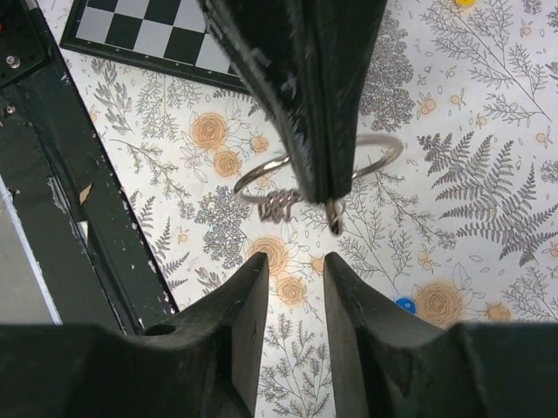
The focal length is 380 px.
The side offset from the fingertips to the chessboard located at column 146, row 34 works out to six inches to the left.
The camera sees the chessboard at a depth of sixteen inches.
